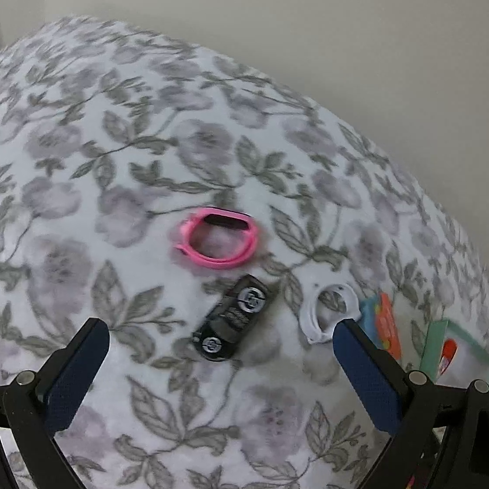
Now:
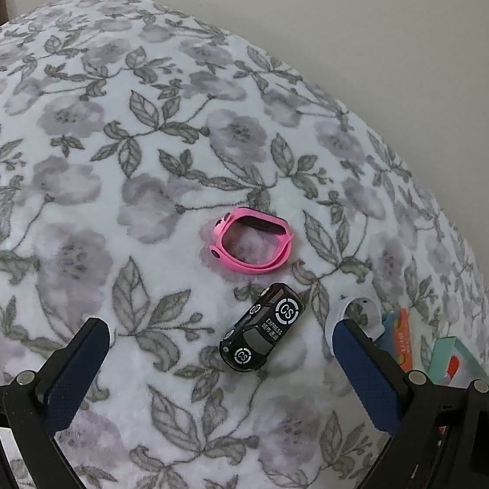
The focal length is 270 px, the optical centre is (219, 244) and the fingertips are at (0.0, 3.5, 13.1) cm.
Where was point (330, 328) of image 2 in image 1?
[306, 318]
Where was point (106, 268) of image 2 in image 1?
[86, 271]
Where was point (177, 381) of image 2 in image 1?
[154, 371]
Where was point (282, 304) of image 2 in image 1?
[247, 294]
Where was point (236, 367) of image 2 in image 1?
[208, 356]
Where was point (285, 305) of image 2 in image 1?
[250, 294]
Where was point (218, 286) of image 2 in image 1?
[188, 281]
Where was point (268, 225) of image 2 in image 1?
[232, 221]
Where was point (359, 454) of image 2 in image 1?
[352, 445]
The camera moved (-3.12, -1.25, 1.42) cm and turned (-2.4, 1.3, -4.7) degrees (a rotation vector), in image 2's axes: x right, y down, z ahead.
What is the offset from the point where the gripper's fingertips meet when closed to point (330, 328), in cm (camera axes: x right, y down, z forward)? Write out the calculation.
Match in image 1: (306, 318)
Lens distortion: too large to triangulate
Estimated depth ≈ 20.3 cm
Right of the camera ≈ 9.3 cm
Down from the camera ≈ 7.0 cm
From the fingertips = (right, down, depth) - fingertips = (9.3, 7.0, 20.3) - (0.0, 3.5, 13.1) = (9.3, 3.5, 7.2) cm
Between the fingers? no
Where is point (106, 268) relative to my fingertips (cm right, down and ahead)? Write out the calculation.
Match in image 1: (86, 271)
Lens distortion: too large to triangulate
Estimated depth ≈ 18.3 cm
Right of the camera ≈ -8.2 cm
Down from the camera ≈ 1.7 cm
From the fingertips = (right, down, depth) - fingertips = (-8.2, 1.7, 18.3) - (0.0, 3.5, 13.1) = (-8.2, -1.8, 5.2) cm
Between the fingers? no
